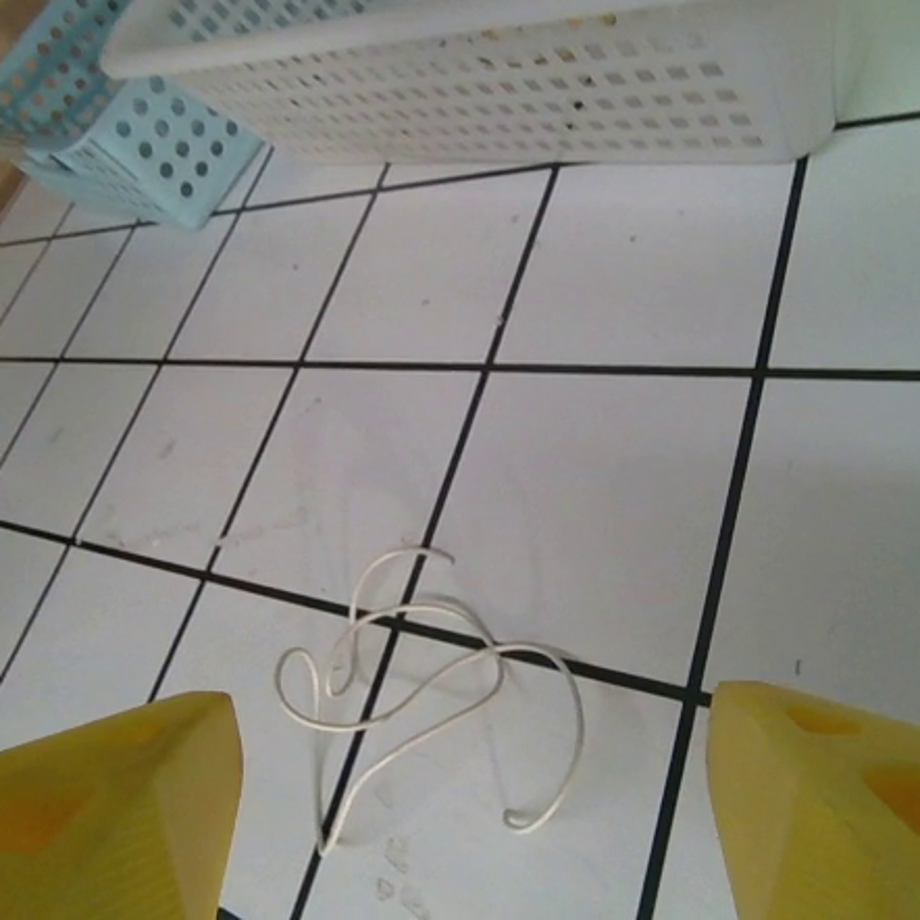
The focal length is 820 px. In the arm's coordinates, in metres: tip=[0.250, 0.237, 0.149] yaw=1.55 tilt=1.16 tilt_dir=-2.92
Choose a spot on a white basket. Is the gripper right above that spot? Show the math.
White basket: pixel (342, 36)
Where the gripper would land: (756, 877)
Error right in the picture ≈ -0.054 m
Error up in the picture ≈ 0.234 m
Picture right, in the arm's axes = (cos(yaw), sin(yaw)) = (cos(1.55), sin(1.55)) = (0.021, 1.000)
Picture up, in the arm's axes = (-sin(yaw), cos(yaw)) = (-1.000, 0.021)
Move = error right × picture right + error up × picture up = -0.054 × (0.021, 1.000) + 0.234 × (-1.000, 0.021) = (-0.235, -0.049) m
Goal = tip + move = (0.250, 0.237) + (-0.235, -0.049) = (0.015, 0.188) m
Distance to move = √((-0.235)² + (-0.049)²) = 0.240 m
Lined up (within 0.02 m)? 0.240 ≥ 0.02, so no
